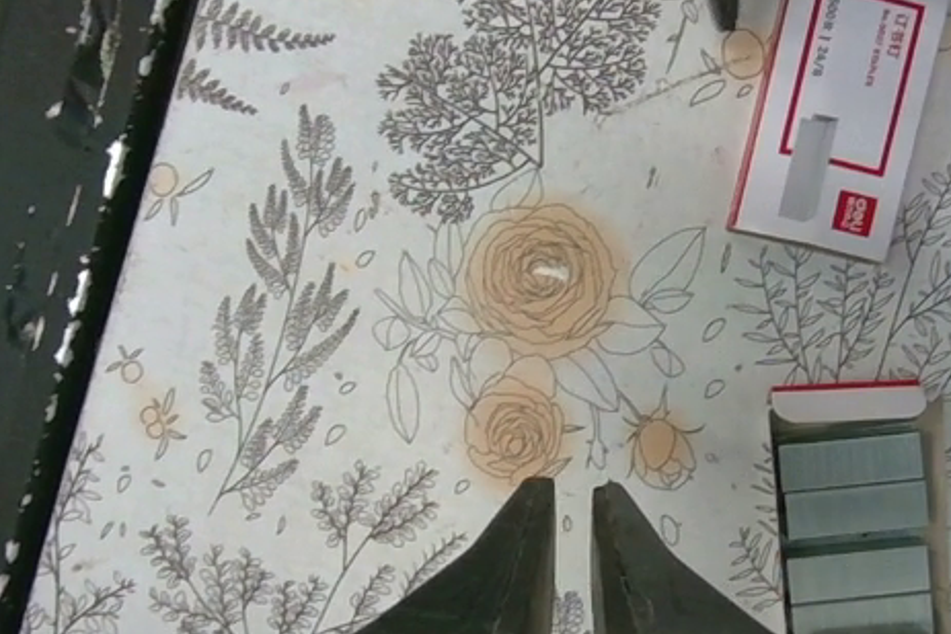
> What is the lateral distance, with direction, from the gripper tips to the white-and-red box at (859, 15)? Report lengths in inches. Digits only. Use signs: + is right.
2.7
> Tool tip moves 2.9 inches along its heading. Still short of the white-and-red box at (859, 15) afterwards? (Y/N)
Y
